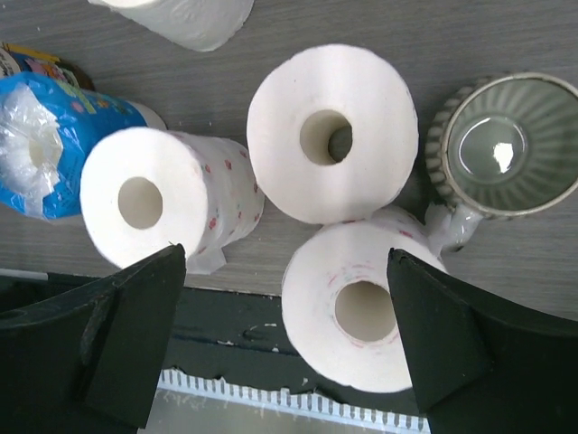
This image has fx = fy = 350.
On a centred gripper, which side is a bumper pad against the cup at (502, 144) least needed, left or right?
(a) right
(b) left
(b) left

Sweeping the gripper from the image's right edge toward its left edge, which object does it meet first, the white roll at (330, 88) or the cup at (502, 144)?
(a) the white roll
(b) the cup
(b) the cup

